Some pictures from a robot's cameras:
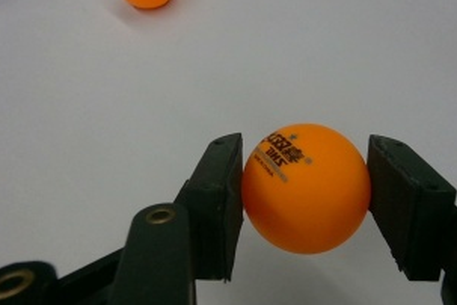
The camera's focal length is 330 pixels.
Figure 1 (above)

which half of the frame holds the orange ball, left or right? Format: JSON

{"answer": "right"}

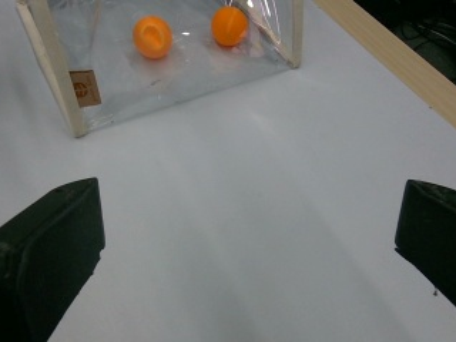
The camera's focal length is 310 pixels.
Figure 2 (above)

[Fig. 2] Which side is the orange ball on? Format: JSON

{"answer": "left"}

